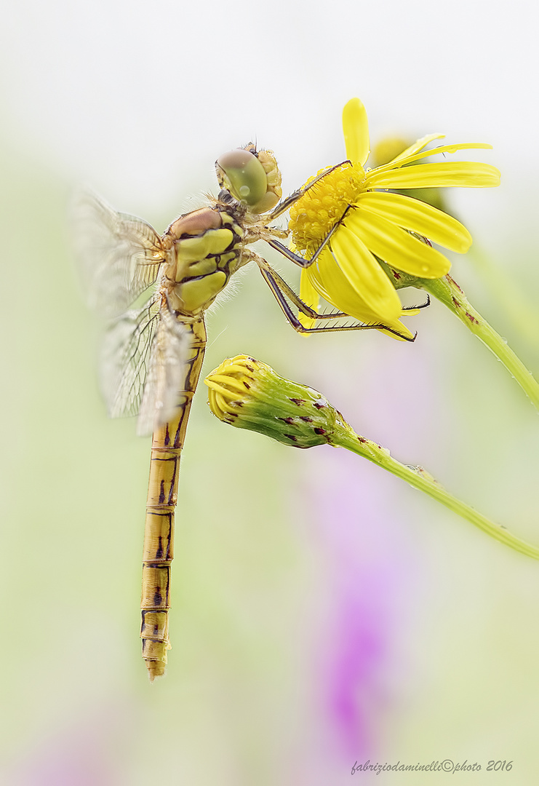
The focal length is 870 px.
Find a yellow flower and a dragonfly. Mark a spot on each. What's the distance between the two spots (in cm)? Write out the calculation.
Yellow flower: at (378, 223), depth ≈ 6.1 cm
Dragonfly: at (175, 327), depth ≈ 7.2 cm
Offset in the image plane ≈ 1.7 cm
Depth offset = 7.2 − 6.1 = 1.1 cm
Distance = √(offset in the image plane² + depth offset²) = √(1.7² + 1.1²) = 2.0 cm
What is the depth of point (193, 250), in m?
0.07
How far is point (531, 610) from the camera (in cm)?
10.1
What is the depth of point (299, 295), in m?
0.07
